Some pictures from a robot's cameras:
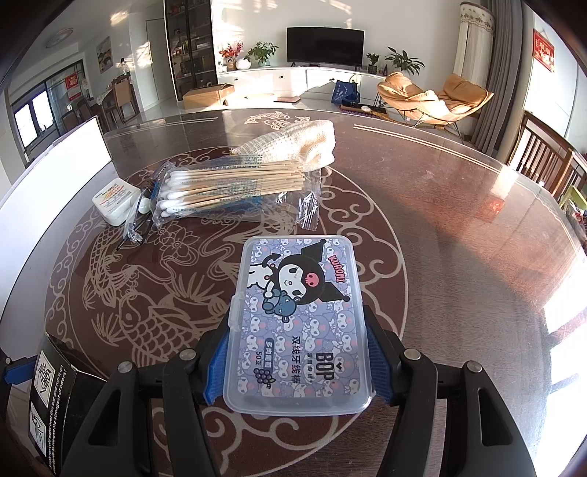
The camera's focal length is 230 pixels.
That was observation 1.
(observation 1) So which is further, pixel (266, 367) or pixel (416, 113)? pixel (416, 113)
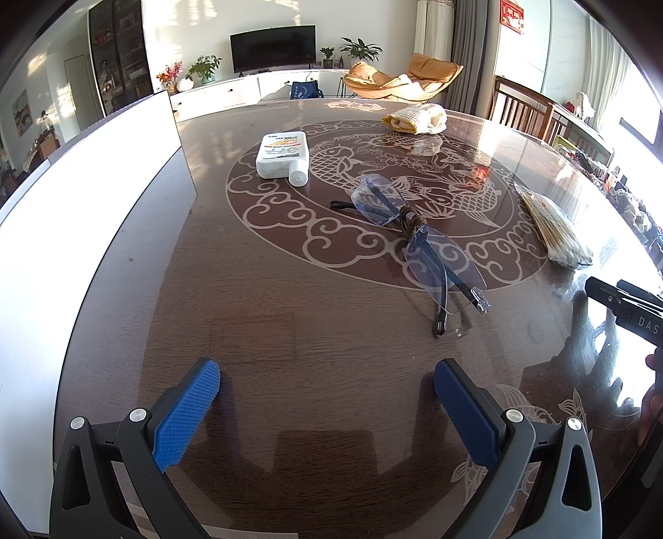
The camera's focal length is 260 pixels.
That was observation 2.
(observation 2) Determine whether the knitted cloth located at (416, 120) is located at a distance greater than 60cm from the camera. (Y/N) N
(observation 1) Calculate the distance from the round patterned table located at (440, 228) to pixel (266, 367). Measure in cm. 17.9cm
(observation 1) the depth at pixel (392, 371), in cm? 6.7cm
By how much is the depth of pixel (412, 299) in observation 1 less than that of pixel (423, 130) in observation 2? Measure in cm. 16.4cm
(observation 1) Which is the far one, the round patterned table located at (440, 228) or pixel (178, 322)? the round patterned table located at (440, 228)
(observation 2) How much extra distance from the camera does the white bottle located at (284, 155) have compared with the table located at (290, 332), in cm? 8.9cm
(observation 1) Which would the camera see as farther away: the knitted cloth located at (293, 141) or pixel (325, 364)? the knitted cloth located at (293, 141)
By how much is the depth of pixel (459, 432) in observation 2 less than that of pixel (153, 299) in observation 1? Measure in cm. 5.4cm
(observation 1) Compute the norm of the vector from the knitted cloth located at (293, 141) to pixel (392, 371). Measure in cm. 19.6cm
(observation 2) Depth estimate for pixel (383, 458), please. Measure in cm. 8.9cm
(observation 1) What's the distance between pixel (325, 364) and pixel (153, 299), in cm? 12.1cm
